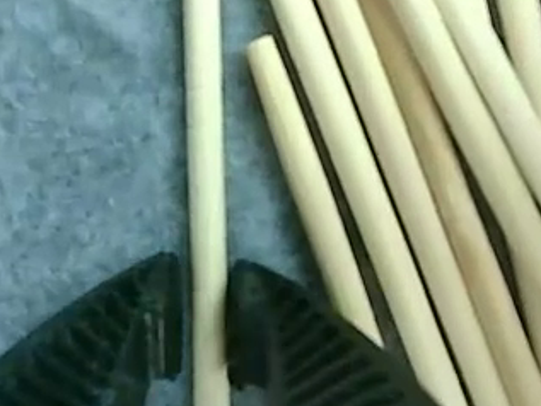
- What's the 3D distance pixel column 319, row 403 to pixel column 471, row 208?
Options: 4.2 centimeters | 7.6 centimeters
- 4.2 centimeters
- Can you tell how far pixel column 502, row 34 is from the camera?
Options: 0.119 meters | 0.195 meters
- 0.119 meters
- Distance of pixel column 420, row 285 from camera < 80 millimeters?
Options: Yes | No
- No
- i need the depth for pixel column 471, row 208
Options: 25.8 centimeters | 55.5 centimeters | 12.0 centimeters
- 12.0 centimeters
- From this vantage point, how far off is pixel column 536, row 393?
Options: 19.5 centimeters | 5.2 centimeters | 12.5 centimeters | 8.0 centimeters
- 12.5 centimeters
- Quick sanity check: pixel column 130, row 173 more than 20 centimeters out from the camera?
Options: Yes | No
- No
